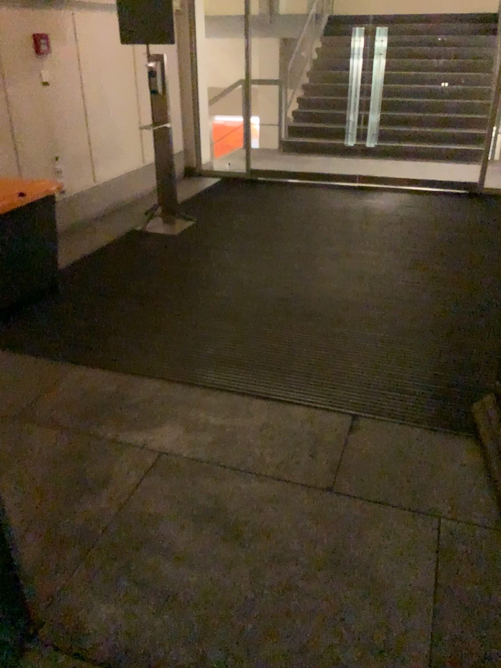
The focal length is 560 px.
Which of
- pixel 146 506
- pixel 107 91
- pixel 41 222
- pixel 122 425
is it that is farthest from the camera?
pixel 107 91

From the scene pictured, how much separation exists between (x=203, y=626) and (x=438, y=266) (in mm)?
3107

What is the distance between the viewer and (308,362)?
2.80 metres

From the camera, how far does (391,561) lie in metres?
1.72

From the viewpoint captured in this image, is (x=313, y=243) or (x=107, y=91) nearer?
(x=313, y=243)

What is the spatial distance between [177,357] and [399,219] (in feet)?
9.65

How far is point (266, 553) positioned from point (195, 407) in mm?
845

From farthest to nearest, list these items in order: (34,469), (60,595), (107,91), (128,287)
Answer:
(107,91) > (128,287) > (34,469) > (60,595)

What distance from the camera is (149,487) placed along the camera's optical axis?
2006mm

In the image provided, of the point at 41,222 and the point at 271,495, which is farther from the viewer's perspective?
the point at 41,222

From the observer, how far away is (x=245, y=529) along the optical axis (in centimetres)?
183

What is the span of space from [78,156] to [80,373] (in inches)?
106

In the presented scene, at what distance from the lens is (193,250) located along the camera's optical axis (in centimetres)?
430

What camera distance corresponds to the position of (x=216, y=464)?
2.12m

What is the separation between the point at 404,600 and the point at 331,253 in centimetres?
295

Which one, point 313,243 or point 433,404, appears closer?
point 433,404

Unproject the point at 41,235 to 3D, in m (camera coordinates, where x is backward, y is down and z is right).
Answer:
(-3.24, -0.53, -1.20)

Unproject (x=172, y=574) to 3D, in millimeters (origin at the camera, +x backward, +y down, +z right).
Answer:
(-1683, 744, -232)

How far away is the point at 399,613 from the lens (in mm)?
1565

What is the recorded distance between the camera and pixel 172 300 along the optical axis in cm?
351

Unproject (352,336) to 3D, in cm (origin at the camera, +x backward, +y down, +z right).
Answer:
(-305, 5, 56)

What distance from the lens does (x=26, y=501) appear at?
1952mm

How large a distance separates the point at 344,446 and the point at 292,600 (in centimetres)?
73
